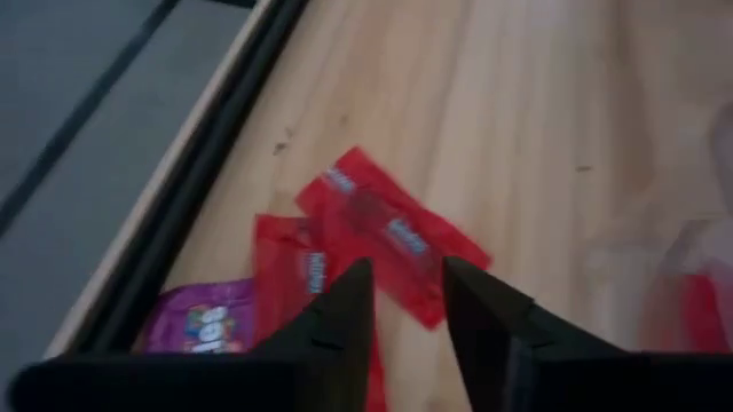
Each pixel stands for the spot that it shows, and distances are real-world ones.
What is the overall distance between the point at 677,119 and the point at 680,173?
47 mm

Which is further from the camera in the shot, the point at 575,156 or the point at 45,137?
the point at 45,137

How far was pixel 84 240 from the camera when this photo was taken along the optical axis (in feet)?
3.498

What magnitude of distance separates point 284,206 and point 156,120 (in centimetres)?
125.3

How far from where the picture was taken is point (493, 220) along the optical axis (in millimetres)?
227

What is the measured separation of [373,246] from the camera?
211 mm

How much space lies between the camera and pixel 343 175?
231 mm

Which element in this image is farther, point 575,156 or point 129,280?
point 575,156

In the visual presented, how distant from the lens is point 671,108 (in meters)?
0.268

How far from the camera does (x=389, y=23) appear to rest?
0.299 m

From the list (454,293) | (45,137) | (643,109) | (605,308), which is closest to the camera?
(454,293)

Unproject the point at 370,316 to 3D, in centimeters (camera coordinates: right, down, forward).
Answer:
(0.0, 2.6, 9.0)

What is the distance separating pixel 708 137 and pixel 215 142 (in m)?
0.334

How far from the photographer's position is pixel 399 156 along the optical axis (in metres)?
0.246

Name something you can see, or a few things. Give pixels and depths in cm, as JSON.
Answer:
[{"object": "black frame rail", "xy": [183, 196], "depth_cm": 21.5}, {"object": "purple packet", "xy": [206, 326], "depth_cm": 18.3}]

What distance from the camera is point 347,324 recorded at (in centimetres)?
6.6

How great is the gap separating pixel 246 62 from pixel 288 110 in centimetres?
4.5

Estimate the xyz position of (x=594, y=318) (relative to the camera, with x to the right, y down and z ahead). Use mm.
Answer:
(125, 60, 203)
